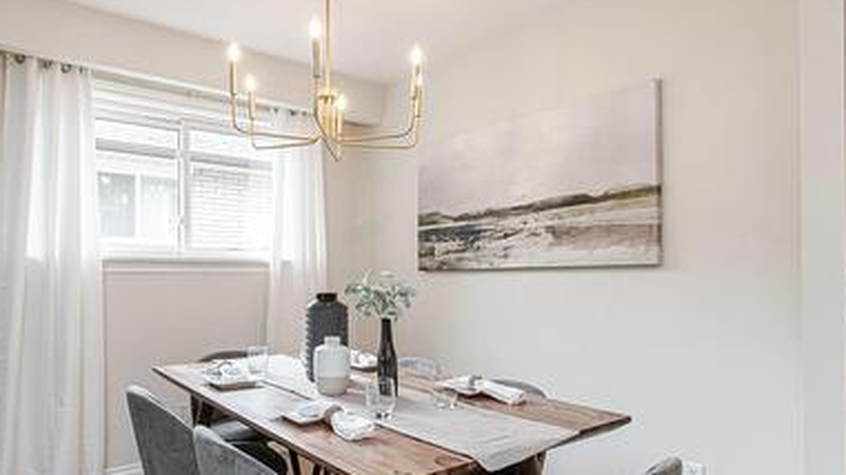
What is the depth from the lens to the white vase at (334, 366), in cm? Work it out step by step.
Opposite edges: (331, 336), (331, 396)
Actual span parallel to the image plane ≈ 20.8 cm
Span in pixels = 396 - 336 = 60 px
Focal length ≈ 580 px
Distance = focal length * actual span / span in pixels = 580 * 20.8 / 60 = 201.1 cm
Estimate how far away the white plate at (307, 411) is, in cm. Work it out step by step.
Opposite edges: (281, 417), (340, 407)
Actual span parallel to the image plane ≈ 17.6 cm
Span in pixels = sqrt((340 - 281)^2 + (417 - 407)^2) = 60 px
Distance = focal length * actual span / span in pixels = 580 * 17.6 / 60 = 170.1 cm
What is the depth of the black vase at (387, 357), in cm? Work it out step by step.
Opposite edges: (387, 317), (387, 396)
Actual span parallel to the image plane ≈ 26.5 cm
Span in pixels = 396 - 317 = 79 px
Distance = focal length * actual span / span in pixels = 580 * 26.5 / 79 = 194.6 cm
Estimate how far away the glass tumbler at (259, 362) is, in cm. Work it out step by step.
Opposite edges: (258, 346), (258, 379)
Actual span parallel to the image plane ≈ 14.7 cm
Span in pixels = 379 - 346 = 33 px
Distance = focal length * actual span / span in pixels = 580 * 14.7 / 33 = 258.4 cm
